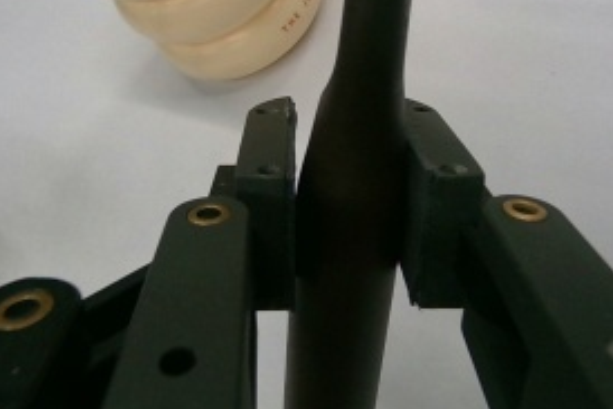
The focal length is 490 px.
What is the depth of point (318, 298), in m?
0.09
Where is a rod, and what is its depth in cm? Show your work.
Location: (352, 186)
Edges: (310, 147), (406, 152)
Span in pixels = sqrt((406 - 310)^2 + (152 - 147)^2) = 96 px
True span ≈ 1.7 cm
Depth = focal length * true span / span in pixels = 490 * 1.7 / 96 = 8.7 cm
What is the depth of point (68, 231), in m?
0.26
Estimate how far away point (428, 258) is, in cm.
8.2
